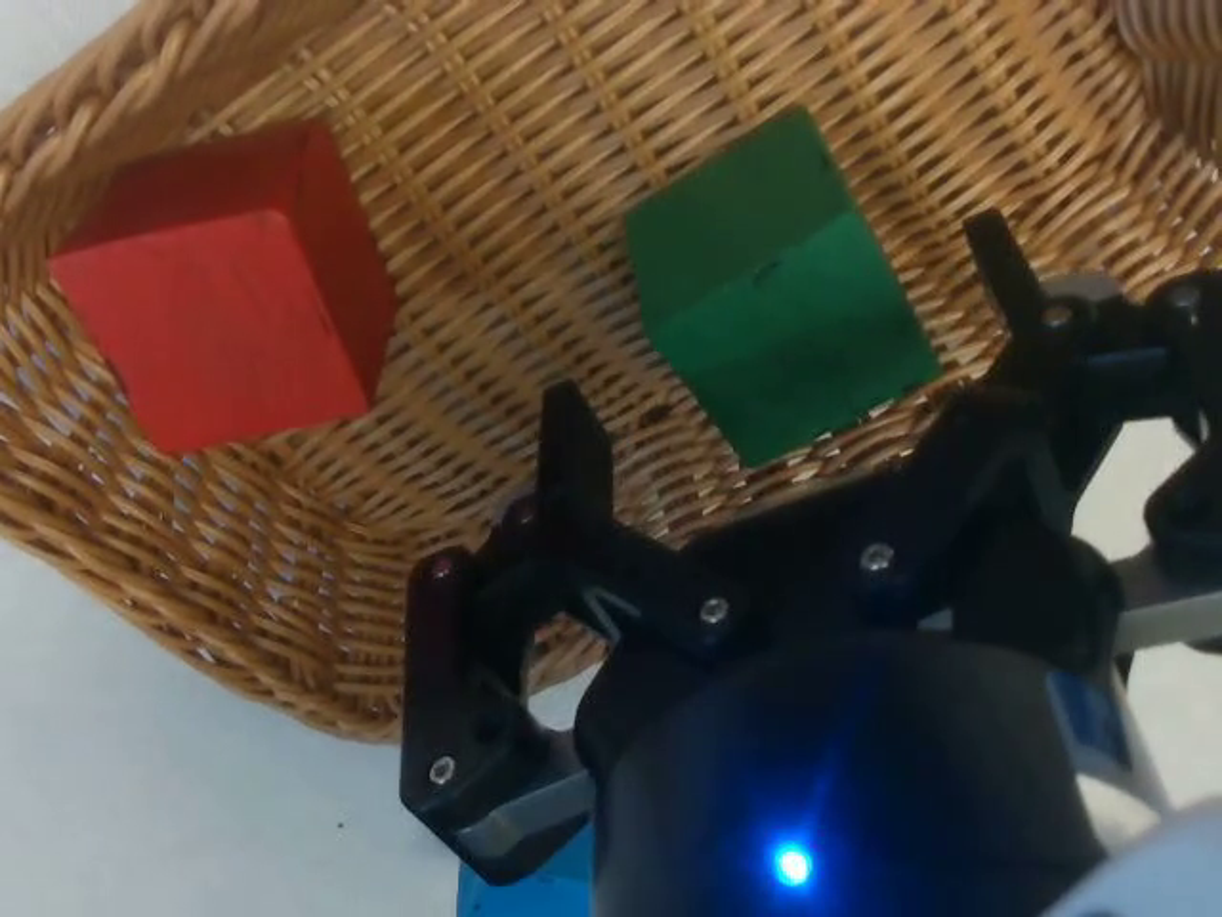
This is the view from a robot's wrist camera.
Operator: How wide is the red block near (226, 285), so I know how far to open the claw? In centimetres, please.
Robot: 6.7 cm
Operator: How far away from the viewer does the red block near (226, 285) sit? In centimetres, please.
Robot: 23.1 cm
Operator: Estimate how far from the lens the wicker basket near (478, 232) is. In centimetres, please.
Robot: 28.5 cm
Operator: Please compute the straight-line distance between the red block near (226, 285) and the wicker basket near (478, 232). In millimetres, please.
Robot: 73 mm
